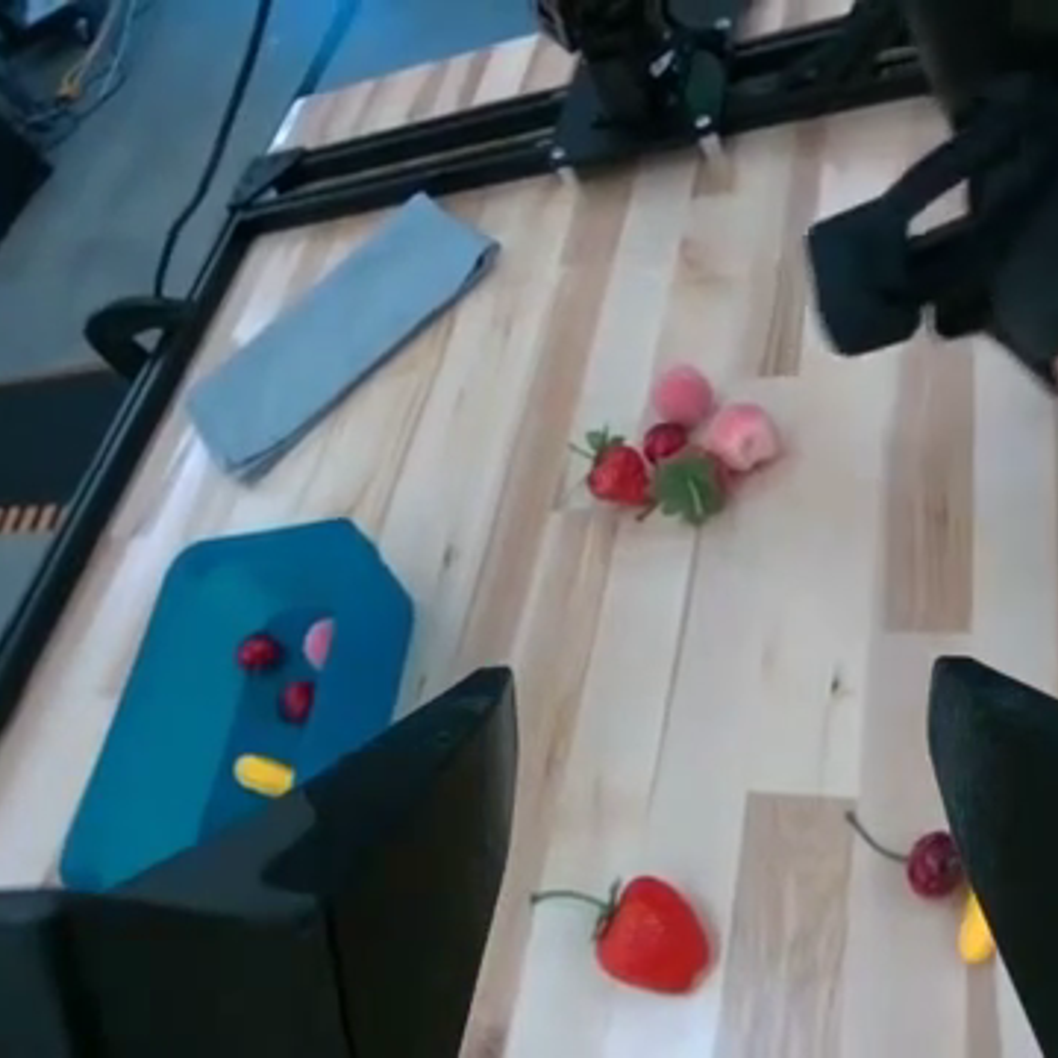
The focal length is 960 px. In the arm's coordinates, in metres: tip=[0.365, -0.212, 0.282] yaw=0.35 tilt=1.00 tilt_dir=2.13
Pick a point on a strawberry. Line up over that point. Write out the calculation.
Strawberry: at (650, 936)
Going straight down, the gripper lands at: (910, 1044)
Gap right in the picture ~ -0.088 m
Gap up in the picture ~ 0.038 m
Picture right, in the arm's axes = (cos(yaw), sin(yaw)) = (cos(0.35), sin(0.35)) = (0.939, 0.343)
Picture up, in the arm's axes = (-sin(yaw), cos(yaw)) = (-0.343, 0.939)
Move = gap right * picture right + gap up * picture up = -0.088 * (0.939, 0.343) + 0.038 * (-0.343, 0.939) = (-0.096, 0.005) m
Target = tip + move = (0.365, -0.212) + (-0.096, 0.005) = (0.269, -0.207) m
Distance to move = sqrt((-0.096)**2 + 0.005**2) = 0.096 m
Lined up before moving (within 0.02 m)? 0.096 >= 0.02, so no
